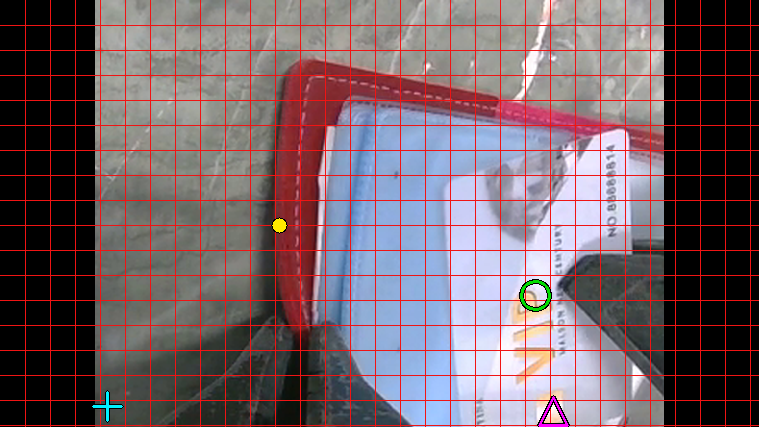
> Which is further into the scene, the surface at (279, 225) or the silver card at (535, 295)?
the silver card at (535, 295)
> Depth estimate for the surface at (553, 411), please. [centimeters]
19.9 cm
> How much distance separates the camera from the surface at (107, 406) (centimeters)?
13.5 cm
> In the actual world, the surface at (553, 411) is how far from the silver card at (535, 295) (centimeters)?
3.8 cm
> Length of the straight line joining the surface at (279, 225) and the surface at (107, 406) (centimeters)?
4.9 cm
